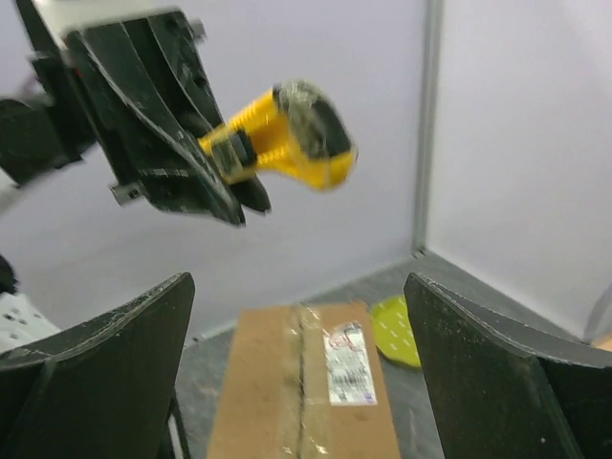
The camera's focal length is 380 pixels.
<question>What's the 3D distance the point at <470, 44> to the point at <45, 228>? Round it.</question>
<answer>about 89 cm</answer>
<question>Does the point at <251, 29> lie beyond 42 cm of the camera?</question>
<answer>yep</answer>
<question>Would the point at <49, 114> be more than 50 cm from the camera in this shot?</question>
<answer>nope</answer>
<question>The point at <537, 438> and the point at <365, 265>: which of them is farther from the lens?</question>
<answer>the point at <365, 265></answer>
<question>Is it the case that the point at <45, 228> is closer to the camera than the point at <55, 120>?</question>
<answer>nope</answer>
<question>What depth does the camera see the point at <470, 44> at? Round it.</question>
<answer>about 77 cm</answer>
